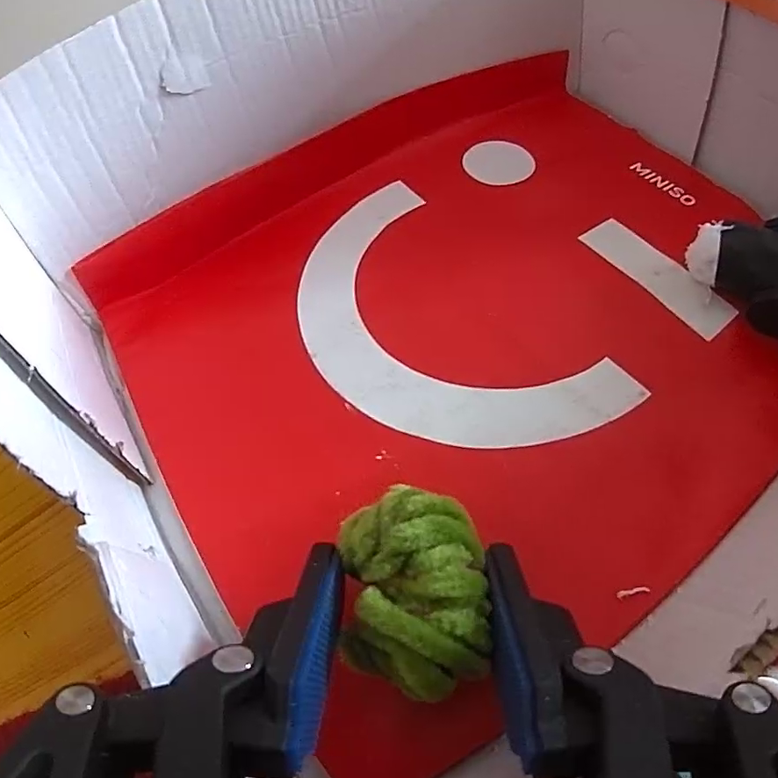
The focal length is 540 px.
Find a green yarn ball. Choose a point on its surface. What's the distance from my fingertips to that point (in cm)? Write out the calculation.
Where the fingertips would meet: at (410, 564), depth ≈ 13.1 cm
Green yarn ball: at (417, 633), depth ≈ 9.2 cm
Ahead = object depth − fingertip depth = 9.2 − 13.1 = -3.9 cm
Right of the fingertips ≈ 0.1 cm
Down from the fingertips ≈ 0.3 cm
Total distance = √(ahead² + right² + down²) = √((-3.9)² + 0.1² + 0.3²) = 3.9 cm
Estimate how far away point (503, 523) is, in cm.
13.8
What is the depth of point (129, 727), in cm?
6.3
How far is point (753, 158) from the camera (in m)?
0.18
